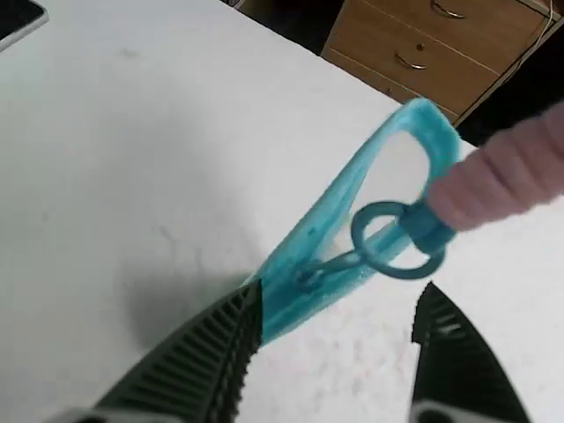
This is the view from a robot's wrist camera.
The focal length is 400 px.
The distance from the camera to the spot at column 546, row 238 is forty-three centimetres.
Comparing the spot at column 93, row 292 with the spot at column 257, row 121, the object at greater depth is the spot at column 257, row 121.
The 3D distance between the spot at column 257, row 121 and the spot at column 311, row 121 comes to six centimetres.
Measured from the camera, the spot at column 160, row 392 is eight centimetres away.
